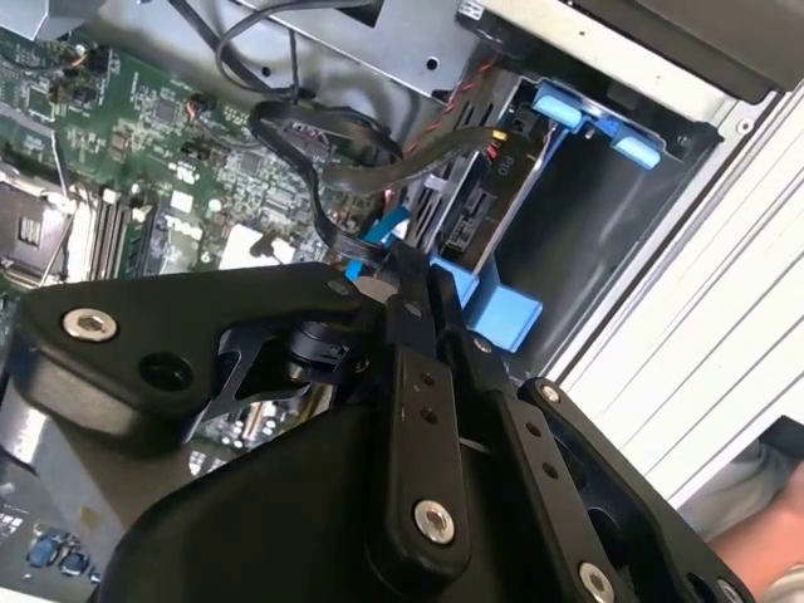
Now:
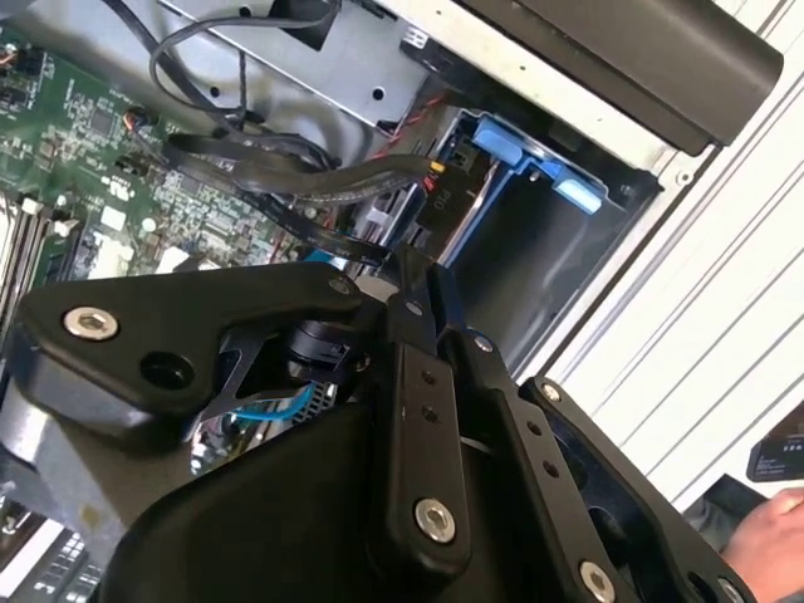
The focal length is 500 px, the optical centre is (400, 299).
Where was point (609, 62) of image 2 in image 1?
[668, 19]
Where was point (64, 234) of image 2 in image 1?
[141, 219]
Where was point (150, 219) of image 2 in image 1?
[215, 199]
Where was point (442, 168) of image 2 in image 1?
[505, 136]
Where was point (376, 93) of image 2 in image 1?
[429, 63]
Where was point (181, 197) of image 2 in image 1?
[242, 177]
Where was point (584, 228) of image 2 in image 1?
[641, 181]
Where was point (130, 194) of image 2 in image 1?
[195, 177]
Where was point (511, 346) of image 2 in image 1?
[570, 300]
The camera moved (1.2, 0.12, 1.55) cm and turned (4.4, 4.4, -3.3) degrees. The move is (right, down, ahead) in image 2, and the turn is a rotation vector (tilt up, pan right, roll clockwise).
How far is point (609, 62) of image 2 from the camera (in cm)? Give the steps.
In image 1: (668, 19)
Lens distortion: small
Corrected for the turn = (668, 19) rotated by (-4.4, -4.4, 3.3) degrees = (625, 90)
Disparity in y = 90 - 62 = 28 px
Pixels from centre = 90 - 299 = -209 px
Depth = (focal length · move down - pixels from centre · move ahead) / disparity = (500 · 0.12 - (-209) · 1.55) / 28 = (60 - (-323.95)) / 28 = 383.95 / 28 = 13.7 cm
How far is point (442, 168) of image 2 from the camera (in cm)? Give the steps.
In image 1: (505, 136)
Lens distortion: small
Corrected for the turn = (505, 136) rotated by (-4.4, -4.4, 3.3) degrees = (471, 184)
Disparity in x = 471 - 442 = 29 px
Pixels from centre = 471 - 400 = 71 px
Depth = (focal length · move right - pixels from centre · move ahead) / disparity = (500 · 1.2 - 71 · 1.55) / 29 = (600 - 110.05) / 29 = 489.95 / 29 = 16.9 cm
